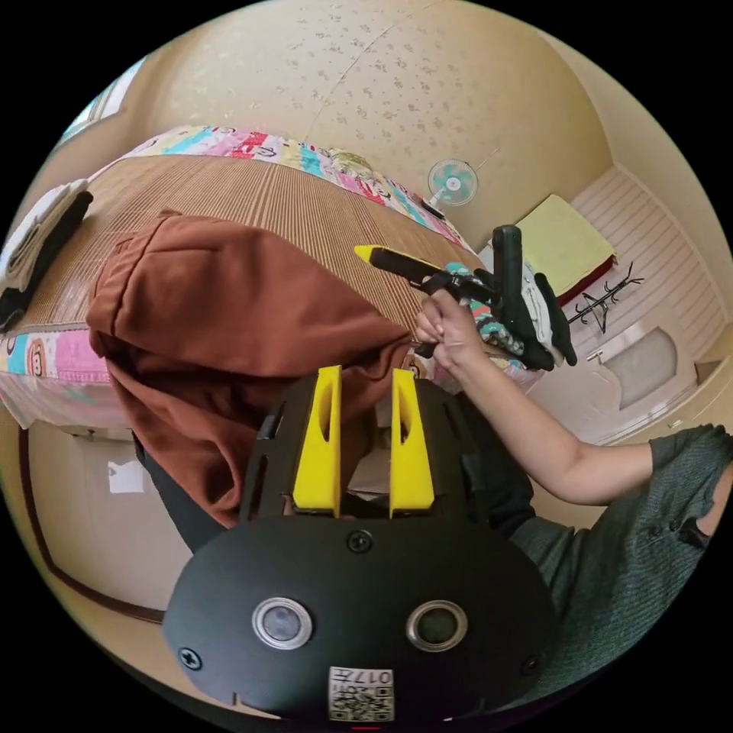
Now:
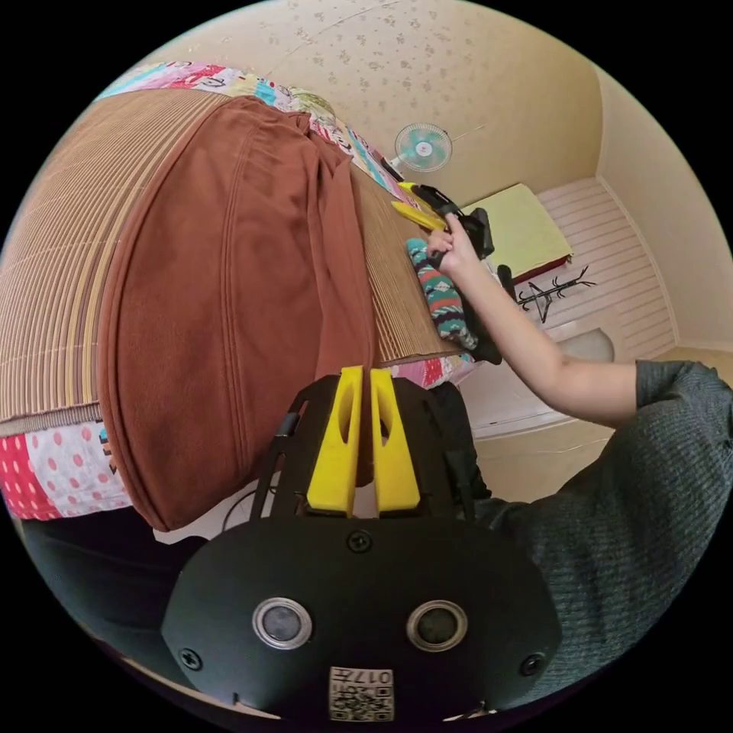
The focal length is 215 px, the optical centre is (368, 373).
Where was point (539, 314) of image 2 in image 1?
[598, 326]
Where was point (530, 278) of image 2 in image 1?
[583, 289]
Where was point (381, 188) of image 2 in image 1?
[422, 227]
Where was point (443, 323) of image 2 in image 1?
[482, 327]
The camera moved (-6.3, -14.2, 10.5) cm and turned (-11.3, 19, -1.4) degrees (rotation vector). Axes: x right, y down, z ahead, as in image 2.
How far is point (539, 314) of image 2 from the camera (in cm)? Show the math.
In image 1: (598, 326)
Lens distortion: too large to triangulate
Depth ~ 197.3 cm
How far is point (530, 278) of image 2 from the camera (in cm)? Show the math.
In image 1: (583, 289)
Lens distortion: too large to triangulate
Depth ~ 191.6 cm
